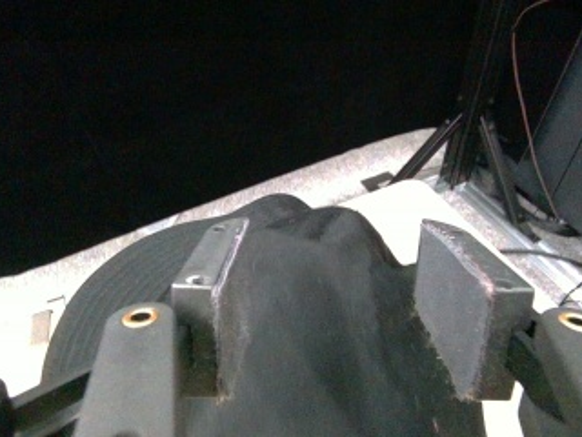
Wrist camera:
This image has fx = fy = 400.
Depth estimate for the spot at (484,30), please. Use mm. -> 1128 mm.
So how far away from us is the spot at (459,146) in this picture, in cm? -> 137.6 cm.
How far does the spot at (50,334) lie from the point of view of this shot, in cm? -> 44.0 cm.
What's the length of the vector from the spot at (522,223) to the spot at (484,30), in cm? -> 63.7 cm.
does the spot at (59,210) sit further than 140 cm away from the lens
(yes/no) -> No.
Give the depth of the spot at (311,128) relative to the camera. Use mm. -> 1229 mm.
